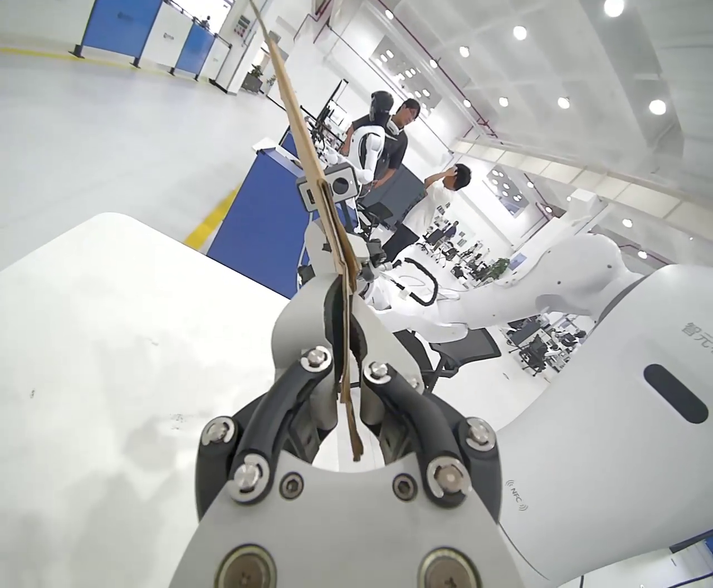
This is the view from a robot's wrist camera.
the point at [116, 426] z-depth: 31.6 cm.
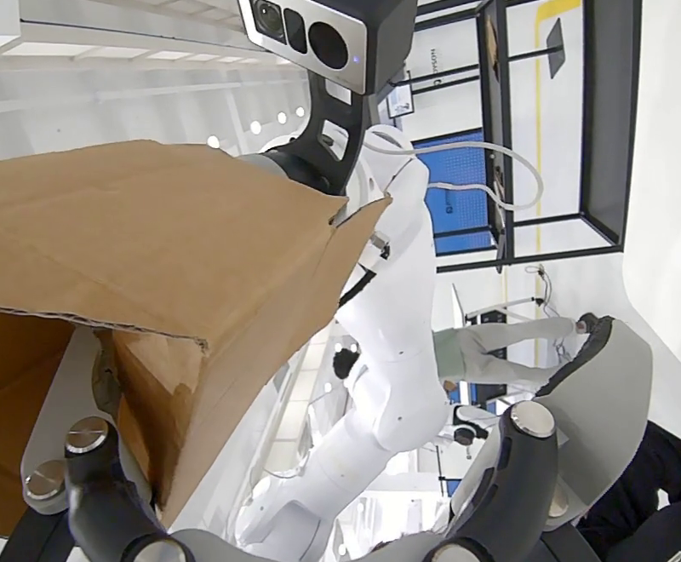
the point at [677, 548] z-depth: 80.4 cm.
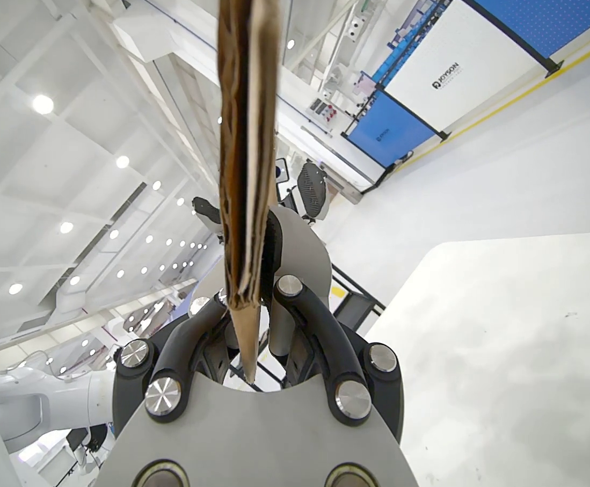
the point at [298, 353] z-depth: 9.0 cm.
